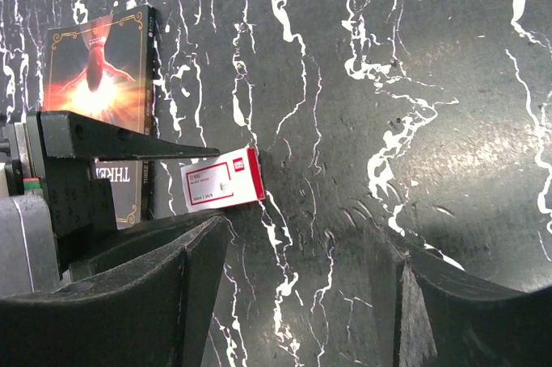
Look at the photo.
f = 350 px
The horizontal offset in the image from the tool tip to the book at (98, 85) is 8 inches to the left.
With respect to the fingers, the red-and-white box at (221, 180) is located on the left.
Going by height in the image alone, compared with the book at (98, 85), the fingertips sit lower.
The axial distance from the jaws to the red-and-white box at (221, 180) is 4 inches.
